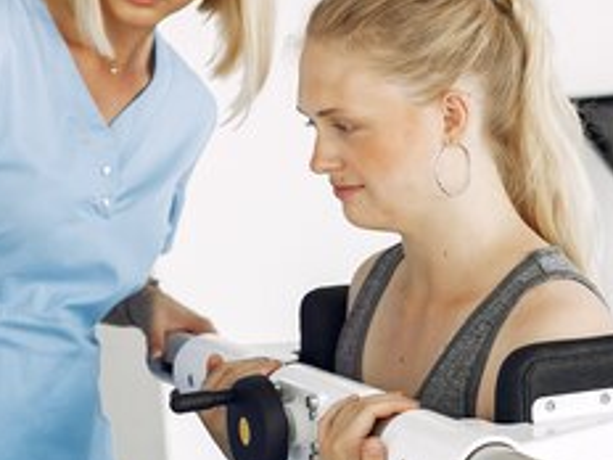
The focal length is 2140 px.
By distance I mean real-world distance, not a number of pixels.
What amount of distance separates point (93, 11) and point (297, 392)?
28.7 inches

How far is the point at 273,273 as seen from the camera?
4.04 m

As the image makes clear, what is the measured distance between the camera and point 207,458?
13.1 feet

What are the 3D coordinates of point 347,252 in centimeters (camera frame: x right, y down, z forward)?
(8, 4, 413)

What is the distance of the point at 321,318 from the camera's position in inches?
80.3

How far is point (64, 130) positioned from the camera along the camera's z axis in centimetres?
218

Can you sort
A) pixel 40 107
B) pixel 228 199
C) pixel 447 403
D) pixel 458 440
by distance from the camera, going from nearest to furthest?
pixel 458 440 < pixel 447 403 < pixel 40 107 < pixel 228 199

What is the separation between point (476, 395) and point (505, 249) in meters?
0.18

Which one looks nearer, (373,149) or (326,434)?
(326,434)

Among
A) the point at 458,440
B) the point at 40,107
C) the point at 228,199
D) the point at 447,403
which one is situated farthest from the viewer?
the point at 228,199

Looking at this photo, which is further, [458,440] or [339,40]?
[339,40]

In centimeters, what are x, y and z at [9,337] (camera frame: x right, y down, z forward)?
(-30, 11, 218)

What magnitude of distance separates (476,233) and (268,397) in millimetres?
461

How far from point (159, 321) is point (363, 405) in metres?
0.82

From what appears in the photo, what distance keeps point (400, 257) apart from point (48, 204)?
370 mm

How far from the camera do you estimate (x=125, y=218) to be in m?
2.24

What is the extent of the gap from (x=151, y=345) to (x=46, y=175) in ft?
0.66

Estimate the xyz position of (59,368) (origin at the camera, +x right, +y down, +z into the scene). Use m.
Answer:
(-0.26, 0.14, 2.22)

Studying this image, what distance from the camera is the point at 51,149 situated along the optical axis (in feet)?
7.09

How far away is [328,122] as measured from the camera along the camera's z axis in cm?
186

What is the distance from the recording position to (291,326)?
4055 mm

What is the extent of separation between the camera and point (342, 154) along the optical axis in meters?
1.86
